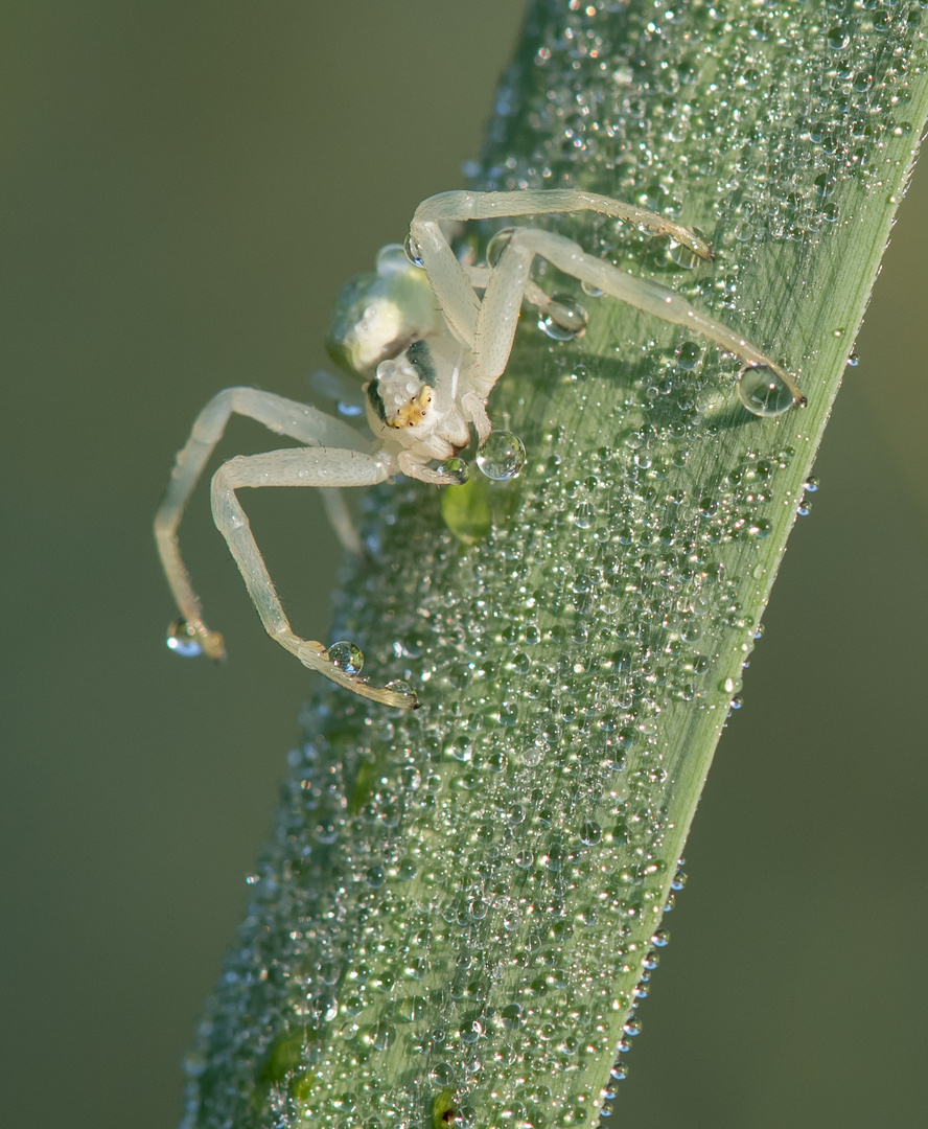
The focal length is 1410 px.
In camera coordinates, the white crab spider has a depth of 0.03 meters.
